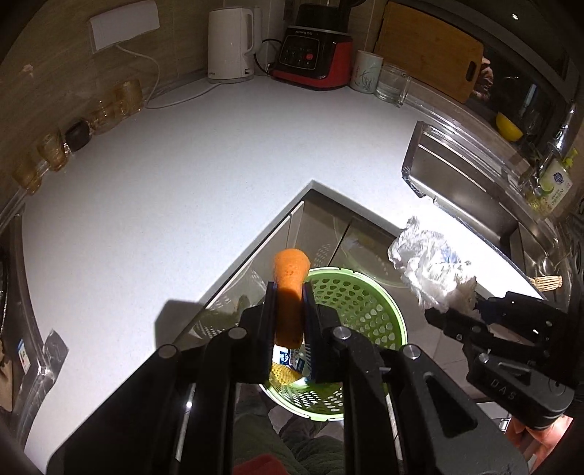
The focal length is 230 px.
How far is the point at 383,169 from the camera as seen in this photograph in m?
0.334

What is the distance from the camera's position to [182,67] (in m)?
0.507

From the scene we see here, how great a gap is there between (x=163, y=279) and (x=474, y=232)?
0.448 meters

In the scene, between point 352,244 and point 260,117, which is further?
point 260,117

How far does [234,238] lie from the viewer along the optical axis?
237 millimetres

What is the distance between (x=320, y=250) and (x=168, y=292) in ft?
0.965

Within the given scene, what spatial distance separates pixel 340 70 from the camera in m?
0.508

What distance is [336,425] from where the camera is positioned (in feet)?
2.403

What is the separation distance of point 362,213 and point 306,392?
0.443m

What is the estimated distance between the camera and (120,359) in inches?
5.81

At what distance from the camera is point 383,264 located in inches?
13.68

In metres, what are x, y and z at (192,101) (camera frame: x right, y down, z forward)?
(-0.239, -0.341, 0.452)

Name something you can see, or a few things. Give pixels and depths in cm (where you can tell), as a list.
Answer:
- mug (365, 71): 51.1 cm
- white L-shaped counter (183, 175): 28.7 cm
- green perforated bin (361, 303): 43.4 cm
- paper wad (431, 270): 14.3 cm
- red-and-black blender (314, 55): 45.2 cm
- glass (392, 84)

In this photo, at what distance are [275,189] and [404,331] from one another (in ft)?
1.067

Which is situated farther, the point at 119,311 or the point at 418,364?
the point at 119,311

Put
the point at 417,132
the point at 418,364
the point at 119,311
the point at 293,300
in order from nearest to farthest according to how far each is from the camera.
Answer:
the point at 418,364, the point at 293,300, the point at 119,311, the point at 417,132

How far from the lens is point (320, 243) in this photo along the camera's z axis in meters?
0.410

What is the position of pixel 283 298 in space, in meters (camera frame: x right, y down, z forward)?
(-0.002, 0.030, 0.110)
